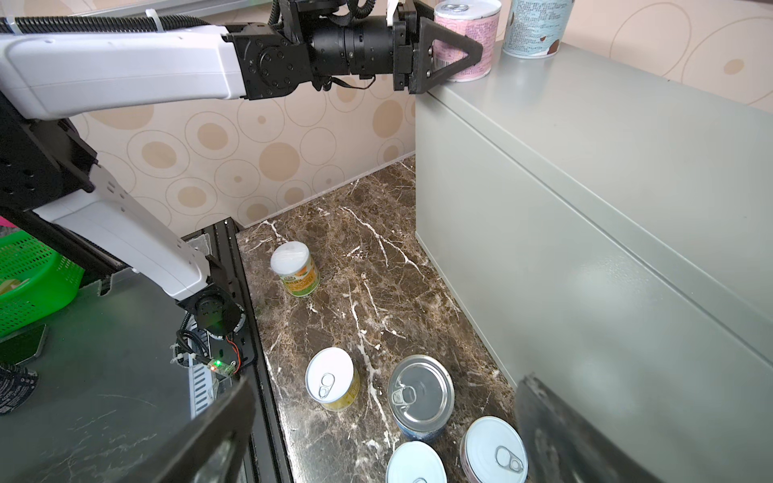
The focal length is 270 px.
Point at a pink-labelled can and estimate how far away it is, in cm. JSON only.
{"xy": [471, 17], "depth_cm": 28.8}
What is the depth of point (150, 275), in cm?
36.9
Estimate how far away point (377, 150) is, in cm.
86.0
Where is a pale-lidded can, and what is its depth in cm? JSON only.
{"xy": [331, 371], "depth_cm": 42.0}
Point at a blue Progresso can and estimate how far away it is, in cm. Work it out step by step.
Position in the image: (420, 381)
Endpoints: (389, 398), (453, 398)
Size in pixels = 453 - 389 = 64 px
Physical size: about 8.2 cm
Distance = focal length * physical size / size in pixels = 270 * 8.2 / 64 = 34.6 cm
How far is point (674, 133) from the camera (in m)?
0.24
